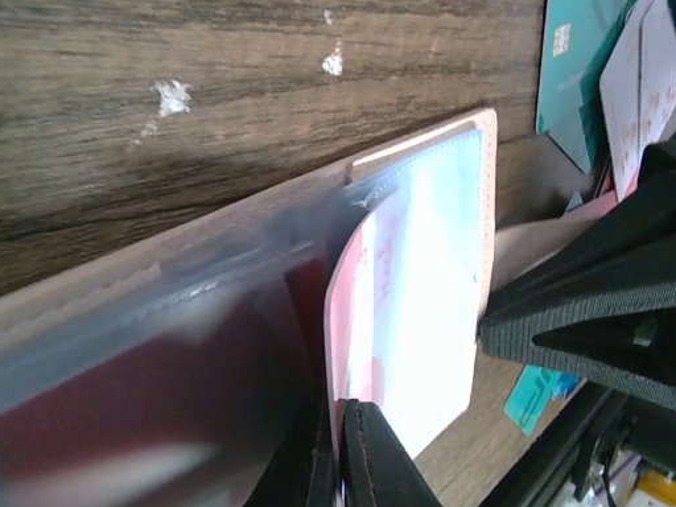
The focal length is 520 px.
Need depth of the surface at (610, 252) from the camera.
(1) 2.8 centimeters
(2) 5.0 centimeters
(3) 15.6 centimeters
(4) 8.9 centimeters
3
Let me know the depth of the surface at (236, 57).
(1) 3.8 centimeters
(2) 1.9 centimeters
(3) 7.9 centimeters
3
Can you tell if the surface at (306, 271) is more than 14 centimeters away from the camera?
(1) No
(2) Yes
1
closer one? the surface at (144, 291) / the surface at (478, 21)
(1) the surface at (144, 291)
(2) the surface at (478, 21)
1
